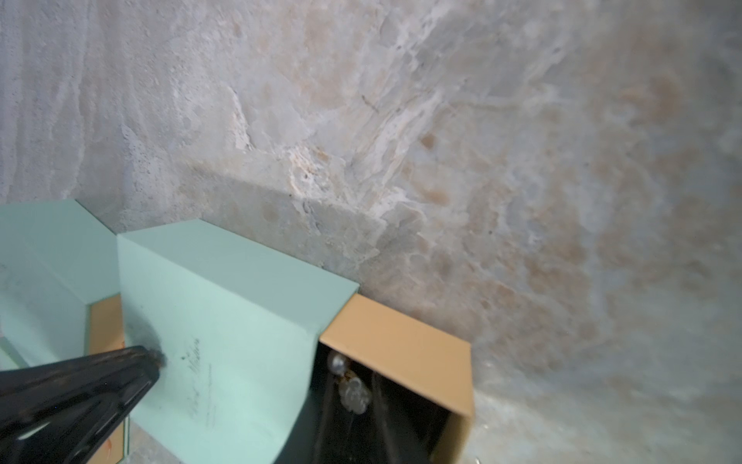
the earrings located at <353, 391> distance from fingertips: 0.7 centimetres
